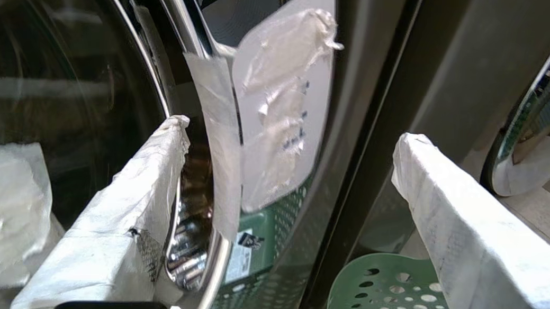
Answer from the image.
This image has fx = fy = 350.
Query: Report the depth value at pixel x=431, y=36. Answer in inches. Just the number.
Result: 8.1
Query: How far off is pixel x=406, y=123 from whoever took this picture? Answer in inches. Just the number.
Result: 9.9
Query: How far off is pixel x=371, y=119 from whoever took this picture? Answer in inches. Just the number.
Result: 10.2
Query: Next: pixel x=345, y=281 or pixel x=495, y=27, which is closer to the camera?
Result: pixel x=495, y=27
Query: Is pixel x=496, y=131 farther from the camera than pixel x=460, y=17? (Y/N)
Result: Y
